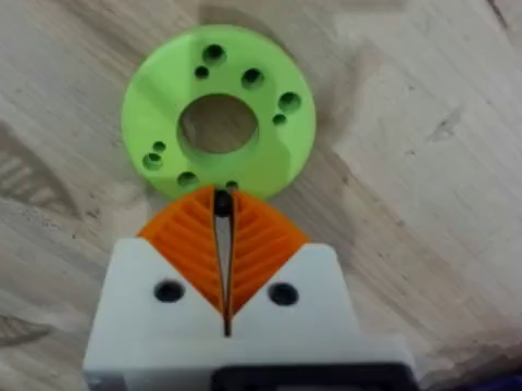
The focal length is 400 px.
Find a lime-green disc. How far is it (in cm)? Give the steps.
Location: (221, 60)
Edges: (122, 111), (314, 111)
Apparent size = 314 − 122 = 192 px
Actual size ≈ 8.5 cm
Depth = focal length × actual size ÷ apparent size = 400 × 8.5 ÷ 192 = 17.7 cm
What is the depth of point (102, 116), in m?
0.20
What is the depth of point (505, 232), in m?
0.23
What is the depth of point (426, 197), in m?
0.22
